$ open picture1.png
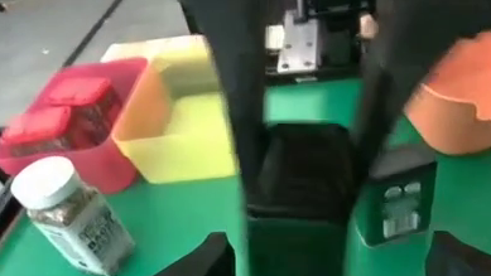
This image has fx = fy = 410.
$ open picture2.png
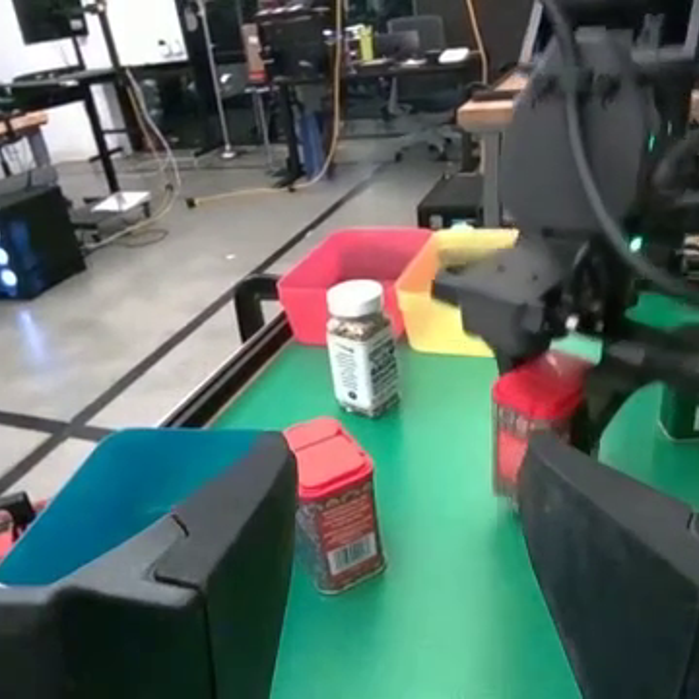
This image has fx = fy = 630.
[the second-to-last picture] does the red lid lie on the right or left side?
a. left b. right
a
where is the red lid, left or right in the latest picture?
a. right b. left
a
